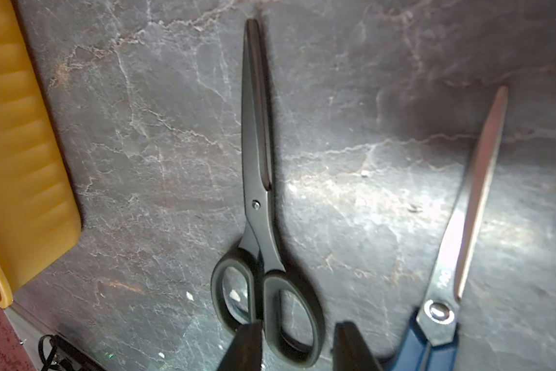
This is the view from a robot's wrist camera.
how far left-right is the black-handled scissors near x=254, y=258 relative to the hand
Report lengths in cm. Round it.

Left: 2 cm

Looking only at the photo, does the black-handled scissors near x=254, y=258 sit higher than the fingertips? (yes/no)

Yes

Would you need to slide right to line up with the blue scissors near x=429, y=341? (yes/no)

Yes

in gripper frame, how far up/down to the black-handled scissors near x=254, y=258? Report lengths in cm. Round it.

Down: 3 cm

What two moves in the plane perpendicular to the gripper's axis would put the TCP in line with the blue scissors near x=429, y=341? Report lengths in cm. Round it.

Right: 6 cm, down: 4 cm

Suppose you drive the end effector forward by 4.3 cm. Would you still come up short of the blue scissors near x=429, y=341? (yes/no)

No

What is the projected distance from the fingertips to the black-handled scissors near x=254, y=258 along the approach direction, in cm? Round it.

7 cm

